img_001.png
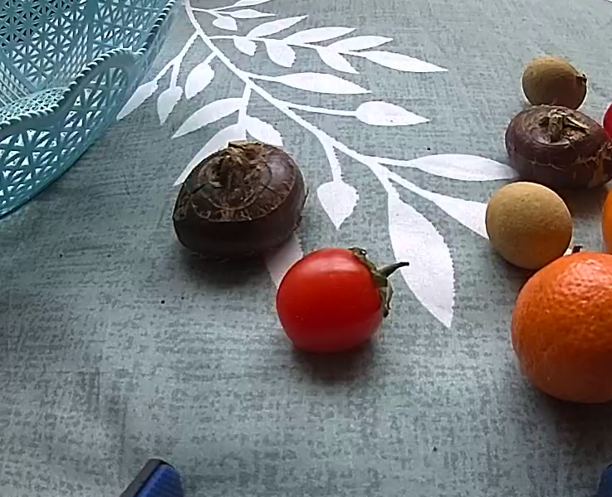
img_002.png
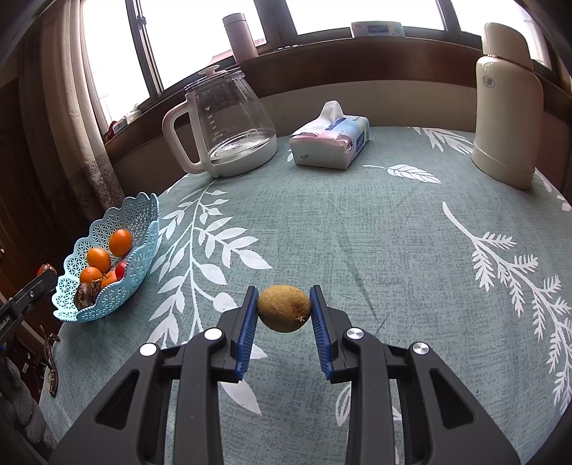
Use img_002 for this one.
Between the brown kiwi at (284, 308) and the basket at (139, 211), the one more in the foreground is the brown kiwi.
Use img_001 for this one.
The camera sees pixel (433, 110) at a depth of 20.8 centimeters.
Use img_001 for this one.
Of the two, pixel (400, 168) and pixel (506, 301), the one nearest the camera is pixel (506, 301).
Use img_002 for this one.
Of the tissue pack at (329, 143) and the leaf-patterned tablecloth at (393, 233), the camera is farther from the tissue pack.
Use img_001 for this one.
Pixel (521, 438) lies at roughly 10.6 centimeters from the camera.
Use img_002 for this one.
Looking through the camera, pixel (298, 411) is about 10.2 centimeters away.
